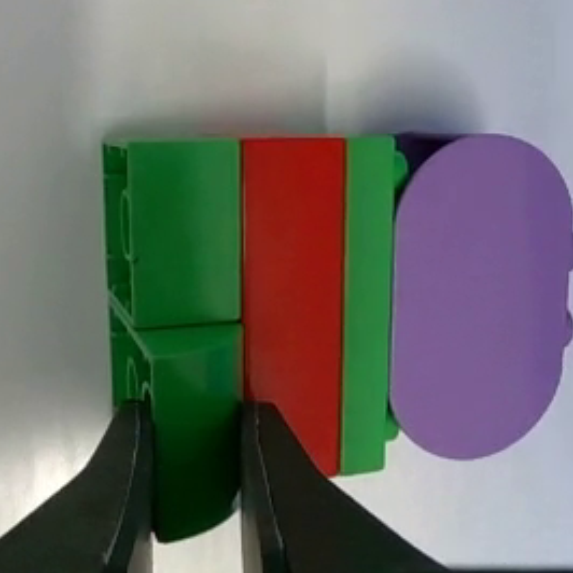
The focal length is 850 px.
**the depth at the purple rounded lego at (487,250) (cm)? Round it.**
16 cm

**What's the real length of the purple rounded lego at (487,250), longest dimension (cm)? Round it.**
6 cm

